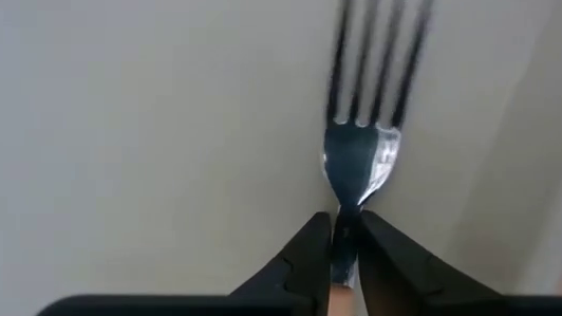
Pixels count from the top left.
what's the side-to-side gap from the fingers to the fork located at (360, 154)
Answer:
Right 0.2 inches
distance camera the fork located at (360, 154)
Answer:
4.0 inches
In the gripper's frame, what's the up/down move from the current aim to the fork located at (360, 154)?
Answer:
Up 1.0 inches
